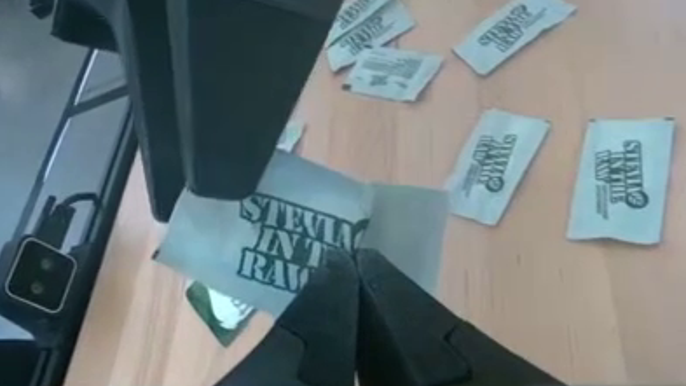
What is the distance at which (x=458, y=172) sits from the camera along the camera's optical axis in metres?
0.299

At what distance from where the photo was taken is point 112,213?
43.9 cm

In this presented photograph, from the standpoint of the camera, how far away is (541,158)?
0.280 meters

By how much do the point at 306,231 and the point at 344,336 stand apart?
0.147 ft

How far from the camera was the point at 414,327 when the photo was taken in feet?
0.244

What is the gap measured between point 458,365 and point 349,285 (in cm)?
2.7

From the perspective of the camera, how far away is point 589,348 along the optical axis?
0.228 m

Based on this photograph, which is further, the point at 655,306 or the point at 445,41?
the point at 445,41

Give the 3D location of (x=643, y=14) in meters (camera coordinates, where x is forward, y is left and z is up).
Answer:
(0.294, -0.150, 0.089)

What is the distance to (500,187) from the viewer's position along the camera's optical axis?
28.2cm

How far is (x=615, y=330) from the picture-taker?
0.746ft

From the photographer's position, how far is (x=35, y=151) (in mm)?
2605

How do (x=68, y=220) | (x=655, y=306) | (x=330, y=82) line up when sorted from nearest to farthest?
(x=655, y=306)
(x=330, y=82)
(x=68, y=220)

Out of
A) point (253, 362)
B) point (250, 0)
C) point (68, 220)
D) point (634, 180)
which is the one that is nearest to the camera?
point (253, 362)

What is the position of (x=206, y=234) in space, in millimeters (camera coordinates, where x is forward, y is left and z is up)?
(112, 27, -8)

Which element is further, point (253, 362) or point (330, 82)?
point (330, 82)

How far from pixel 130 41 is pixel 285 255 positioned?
0.059m

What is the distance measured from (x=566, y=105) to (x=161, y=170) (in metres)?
0.230

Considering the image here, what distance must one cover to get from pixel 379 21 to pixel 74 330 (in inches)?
11.92

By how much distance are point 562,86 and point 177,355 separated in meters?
0.259

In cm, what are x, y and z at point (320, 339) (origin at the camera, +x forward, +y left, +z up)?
(7.0, 0.3, -1.8)

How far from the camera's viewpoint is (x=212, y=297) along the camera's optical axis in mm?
334

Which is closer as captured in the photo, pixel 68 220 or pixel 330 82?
pixel 330 82
